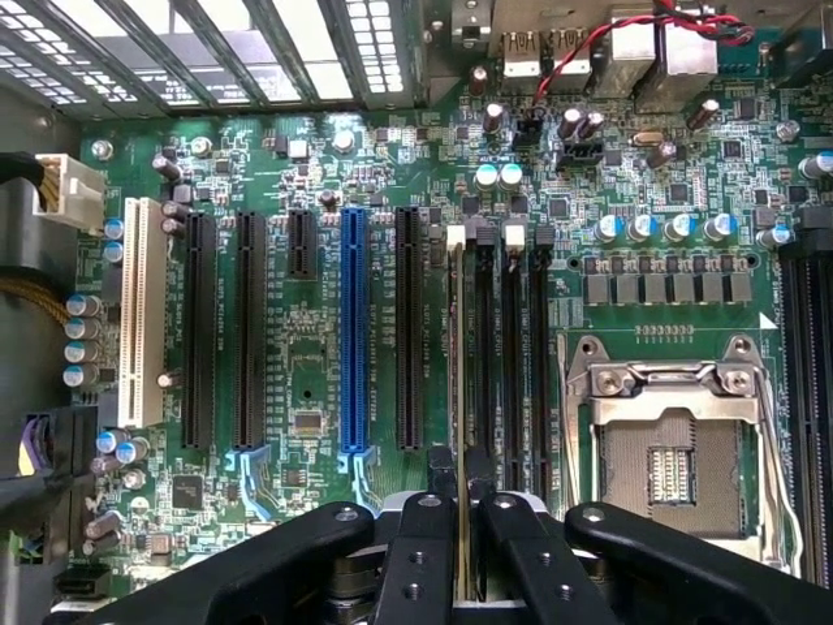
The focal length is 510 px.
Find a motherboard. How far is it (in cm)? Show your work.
Position in the image: (306, 352)
Edge pixels: (71, 335), (783, 309)
Apparent size = sqrt((783 - 71)**2 + (335 - 309)**2) = 712 px
Actual size ~ 26.9 cm
Depth = focal length * actual size / apparent size = 510 * 26.9 / 712 = 19.3 cm
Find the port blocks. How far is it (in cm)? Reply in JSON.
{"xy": [522, 55], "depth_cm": 18.5}
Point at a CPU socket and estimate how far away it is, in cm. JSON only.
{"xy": [670, 449], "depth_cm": 18.5}
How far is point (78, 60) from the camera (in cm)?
16.8
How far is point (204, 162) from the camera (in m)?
0.206
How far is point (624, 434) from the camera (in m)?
0.186
